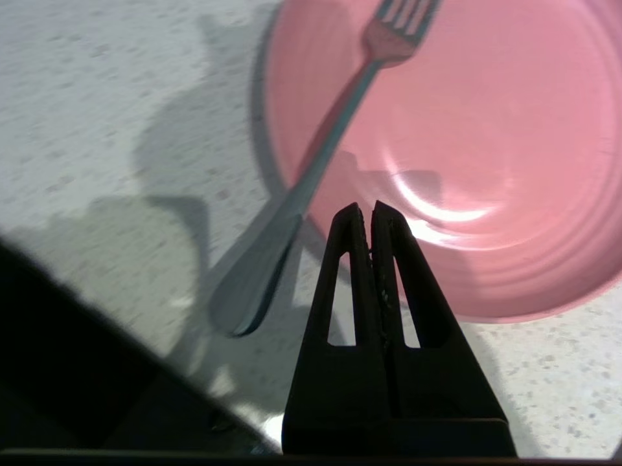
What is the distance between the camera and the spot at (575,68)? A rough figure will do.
0.20 metres
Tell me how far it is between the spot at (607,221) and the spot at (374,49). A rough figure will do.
0.14 metres
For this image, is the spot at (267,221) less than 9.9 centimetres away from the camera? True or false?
false
